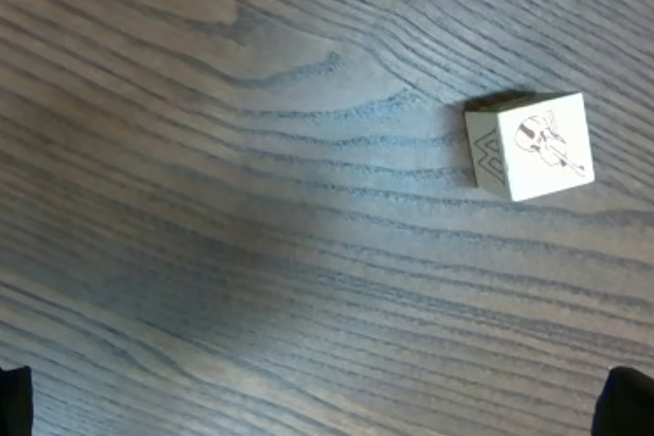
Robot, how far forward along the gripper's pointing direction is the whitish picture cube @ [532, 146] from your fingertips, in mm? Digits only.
106
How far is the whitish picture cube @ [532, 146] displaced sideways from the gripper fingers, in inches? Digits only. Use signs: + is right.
3.2
